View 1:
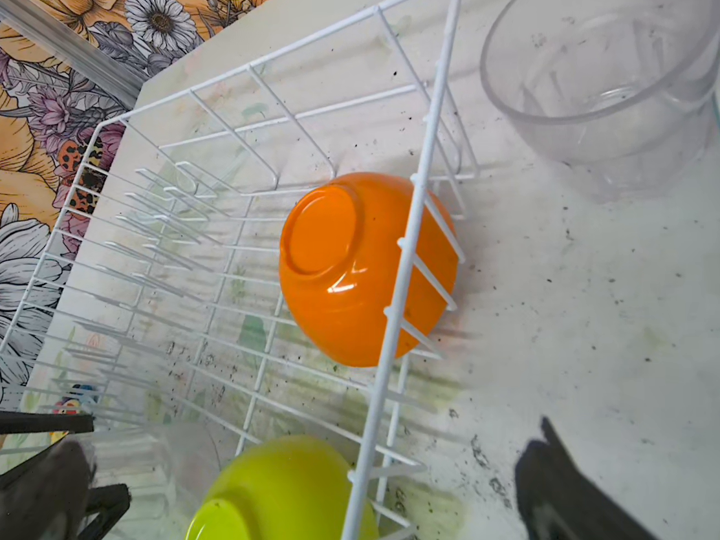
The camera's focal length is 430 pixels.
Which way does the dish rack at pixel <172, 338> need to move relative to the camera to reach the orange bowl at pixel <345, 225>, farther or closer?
closer
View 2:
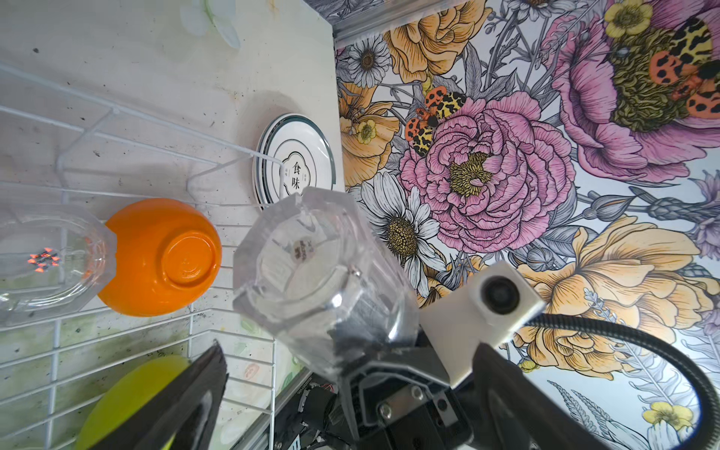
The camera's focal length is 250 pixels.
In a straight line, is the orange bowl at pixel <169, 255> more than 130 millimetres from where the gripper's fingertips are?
yes
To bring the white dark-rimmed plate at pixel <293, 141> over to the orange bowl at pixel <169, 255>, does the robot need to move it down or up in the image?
down
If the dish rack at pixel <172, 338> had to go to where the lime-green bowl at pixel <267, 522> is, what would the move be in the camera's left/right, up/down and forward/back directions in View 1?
right 115 millimetres / down 16 millimetres / back 244 millimetres
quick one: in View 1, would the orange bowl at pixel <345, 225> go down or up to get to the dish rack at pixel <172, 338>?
down
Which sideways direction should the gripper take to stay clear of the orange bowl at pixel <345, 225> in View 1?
left
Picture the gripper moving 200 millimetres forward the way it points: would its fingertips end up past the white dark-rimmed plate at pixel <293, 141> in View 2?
no
